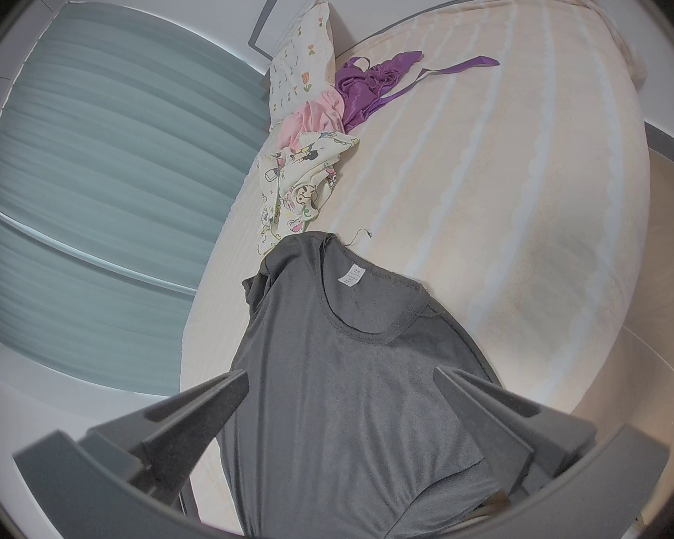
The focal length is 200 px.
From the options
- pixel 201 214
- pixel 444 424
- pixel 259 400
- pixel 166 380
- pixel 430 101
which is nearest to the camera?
pixel 444 424

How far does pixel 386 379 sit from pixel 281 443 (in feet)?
0.70

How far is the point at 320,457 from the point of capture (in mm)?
191

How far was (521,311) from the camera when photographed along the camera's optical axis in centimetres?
11.9

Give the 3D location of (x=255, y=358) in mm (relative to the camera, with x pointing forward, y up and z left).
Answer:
(358, -171, 157)

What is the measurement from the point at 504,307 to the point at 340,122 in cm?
43.7

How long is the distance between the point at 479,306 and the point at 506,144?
17.1 cm

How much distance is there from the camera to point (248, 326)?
1.355ft

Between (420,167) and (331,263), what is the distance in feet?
0.57

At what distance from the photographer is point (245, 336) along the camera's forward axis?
1.355ft

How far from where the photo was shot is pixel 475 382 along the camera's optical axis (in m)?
0.07

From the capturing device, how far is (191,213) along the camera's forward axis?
1.30 metres

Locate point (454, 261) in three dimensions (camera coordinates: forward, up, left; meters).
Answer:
(0.171, 0.008, -0.107)

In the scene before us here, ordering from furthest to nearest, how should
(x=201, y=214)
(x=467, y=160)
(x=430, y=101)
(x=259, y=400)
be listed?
1. (x=201, y=214)
2. (x=259, y=400)
3. (x=430, y=101)
4. (x=467, y=160)

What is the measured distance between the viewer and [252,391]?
0.34m

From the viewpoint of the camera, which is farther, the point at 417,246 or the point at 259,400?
the point at 259,400

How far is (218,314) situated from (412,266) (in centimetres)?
69.0

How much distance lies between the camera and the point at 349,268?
261mm

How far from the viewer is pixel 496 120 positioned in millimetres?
164

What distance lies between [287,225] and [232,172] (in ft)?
4.37

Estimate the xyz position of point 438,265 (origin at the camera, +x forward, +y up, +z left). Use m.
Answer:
(0.181, 0.004, -0.096)

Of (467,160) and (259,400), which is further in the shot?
(259,400)
